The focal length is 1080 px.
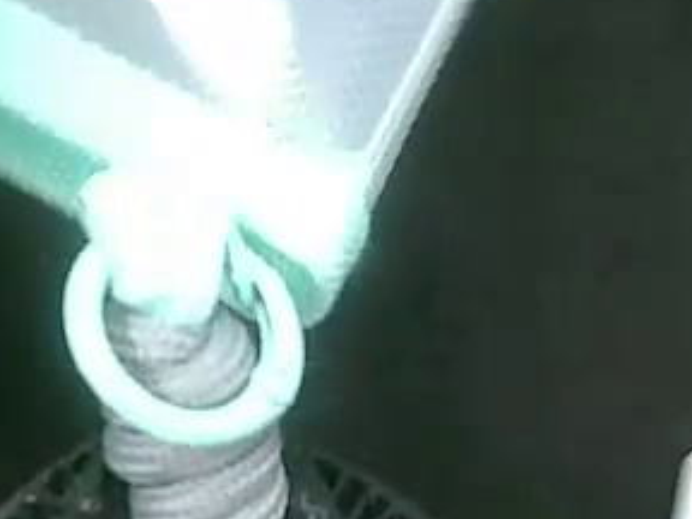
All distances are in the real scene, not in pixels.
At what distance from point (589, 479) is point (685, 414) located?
21 millimetres

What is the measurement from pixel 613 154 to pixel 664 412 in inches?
1.80

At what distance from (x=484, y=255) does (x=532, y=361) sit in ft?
0.065

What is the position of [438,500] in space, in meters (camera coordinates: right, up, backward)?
(0.015, -0.040, -0.178)

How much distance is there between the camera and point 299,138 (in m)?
0.181

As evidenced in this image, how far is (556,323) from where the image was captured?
186 mm

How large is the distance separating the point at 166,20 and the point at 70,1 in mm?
15

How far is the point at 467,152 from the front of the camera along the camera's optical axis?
18.6cm

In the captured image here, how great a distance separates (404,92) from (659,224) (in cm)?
5.1

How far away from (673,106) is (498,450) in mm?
69

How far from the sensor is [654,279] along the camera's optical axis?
19.2cm

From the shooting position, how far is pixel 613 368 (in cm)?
18.8

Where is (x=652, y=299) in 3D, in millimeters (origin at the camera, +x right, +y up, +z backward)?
(54, -7, -191)

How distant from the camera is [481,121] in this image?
7.40 inches

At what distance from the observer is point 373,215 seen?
0.181 metres

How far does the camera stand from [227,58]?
0.587ft

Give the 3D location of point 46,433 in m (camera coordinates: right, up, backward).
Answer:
(-0.046, -0.027, -0.163)

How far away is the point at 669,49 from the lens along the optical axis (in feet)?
0.651
